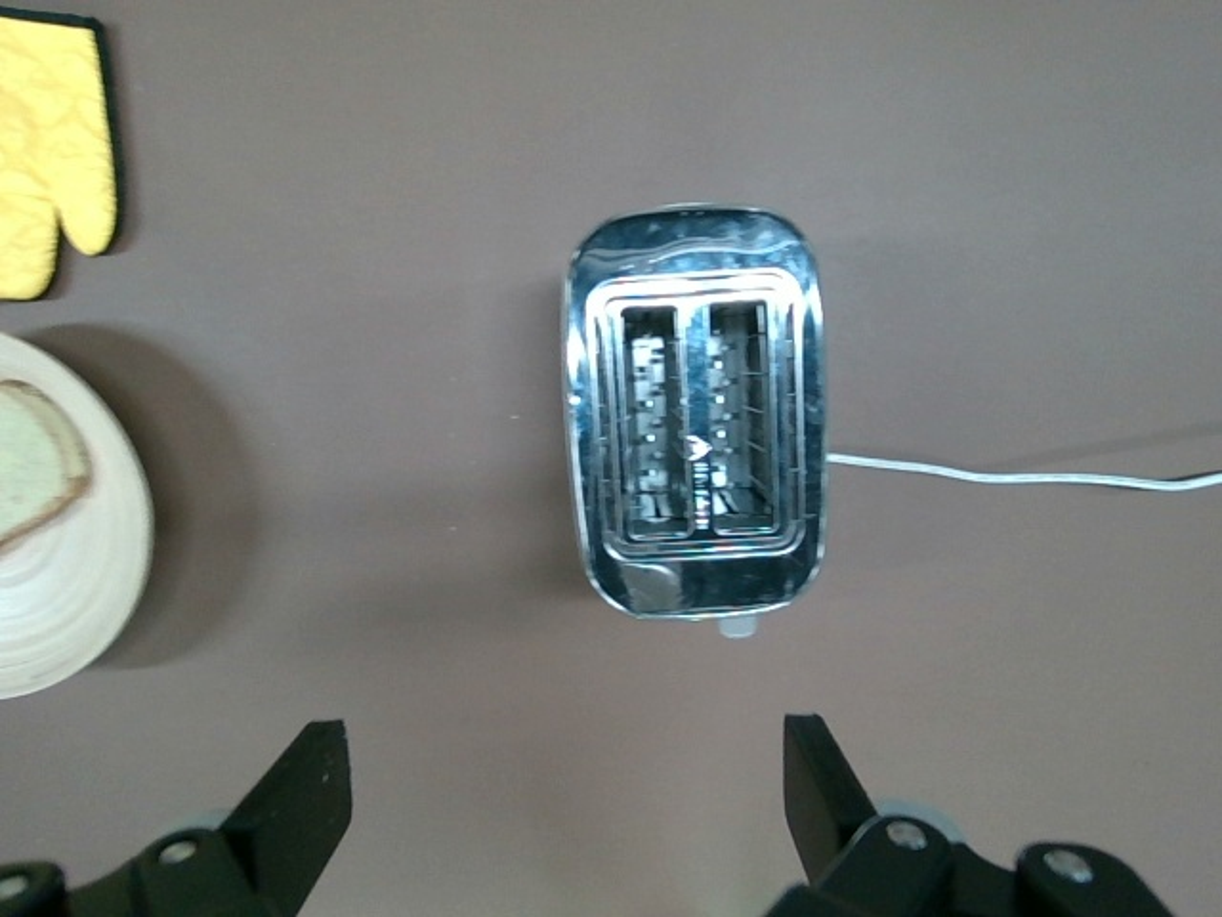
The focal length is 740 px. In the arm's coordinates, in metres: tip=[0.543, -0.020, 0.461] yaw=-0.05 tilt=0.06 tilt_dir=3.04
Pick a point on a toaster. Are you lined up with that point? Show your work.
Toaster: pixel (697, 436)
Spot straight below the gripper: (619, 507)
Offset right in the picture ~ 0.047 m
Offset up in the picture ~ 0.042 m
Picture right, in the arm's axes = (cos(yaw), sin(yaw)) = (cos(-0.05), sin(-0.05)) = (0.999, -0.050)
Picture up, in the arm's axes = (-sin(yaw), cos(yaw)) = (0.050, 0.999)
Move = offset right * picture right + offset up * picture up = 0.047 * (0.999, -0.050) + 0.042 * (0.050, 0.999) = (0.049, 0.040) m
Goal = tip + move = (0.543, -0.020) + (0.049, 0.040) = (0.592, 0.020) m
Distance to move = sqrt(0.049**2 + 0.040**2) = 0.063 m
Lined up (within 0.02 m)? 0.063 >= 0.02, so no
